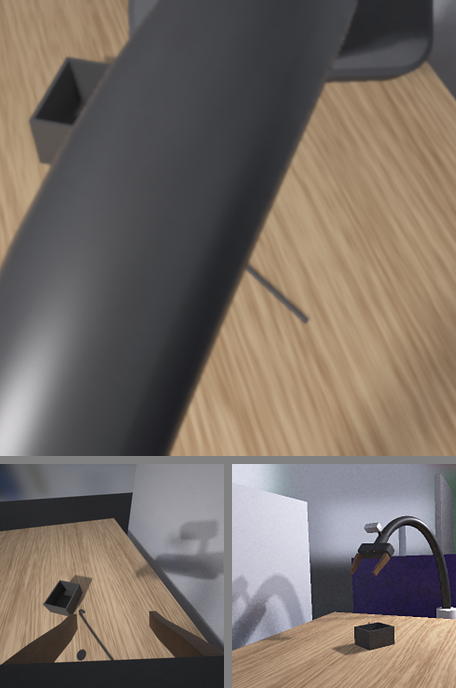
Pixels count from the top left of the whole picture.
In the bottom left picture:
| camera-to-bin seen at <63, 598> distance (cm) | 41.9 |
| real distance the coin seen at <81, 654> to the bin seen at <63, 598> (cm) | 19.9 |
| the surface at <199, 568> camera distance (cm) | 46.1 |
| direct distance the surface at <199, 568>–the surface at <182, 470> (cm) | 39.7 |
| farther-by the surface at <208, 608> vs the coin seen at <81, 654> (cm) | 15.0 |
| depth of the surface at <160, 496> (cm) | 57.3 |
